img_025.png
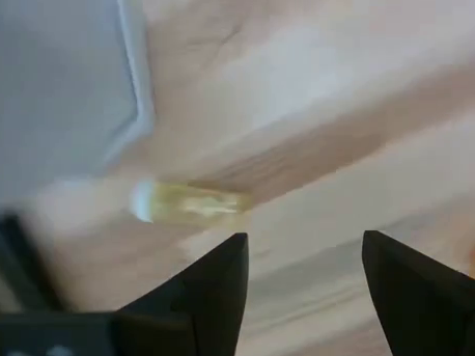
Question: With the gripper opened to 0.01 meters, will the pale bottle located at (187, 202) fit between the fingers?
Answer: Nope.

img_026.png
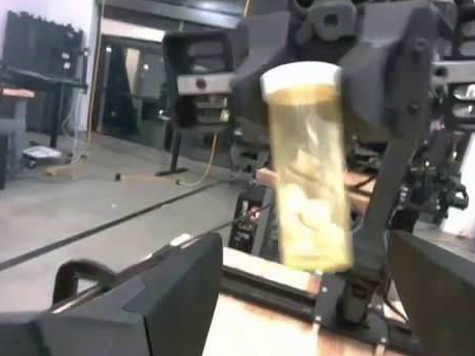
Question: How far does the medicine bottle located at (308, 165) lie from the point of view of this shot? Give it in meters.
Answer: 0.104

